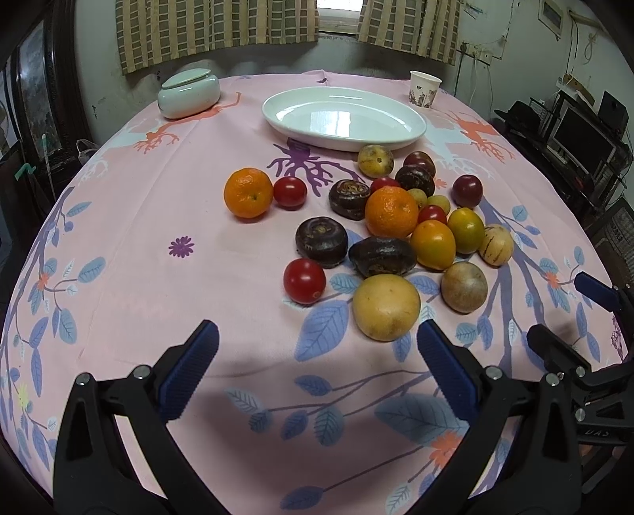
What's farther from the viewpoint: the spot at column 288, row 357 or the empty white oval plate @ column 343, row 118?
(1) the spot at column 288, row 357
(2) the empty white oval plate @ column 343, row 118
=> 2
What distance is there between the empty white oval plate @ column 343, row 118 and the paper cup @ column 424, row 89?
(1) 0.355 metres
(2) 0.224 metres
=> 2
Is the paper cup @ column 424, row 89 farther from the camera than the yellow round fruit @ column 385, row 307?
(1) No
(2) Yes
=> 2
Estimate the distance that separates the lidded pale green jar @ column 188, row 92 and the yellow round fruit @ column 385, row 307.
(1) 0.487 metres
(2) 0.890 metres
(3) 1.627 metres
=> 1
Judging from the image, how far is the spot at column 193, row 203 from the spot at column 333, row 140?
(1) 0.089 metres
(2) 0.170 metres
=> 2
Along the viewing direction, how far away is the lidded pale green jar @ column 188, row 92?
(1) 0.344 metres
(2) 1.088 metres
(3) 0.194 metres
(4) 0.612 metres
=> 1
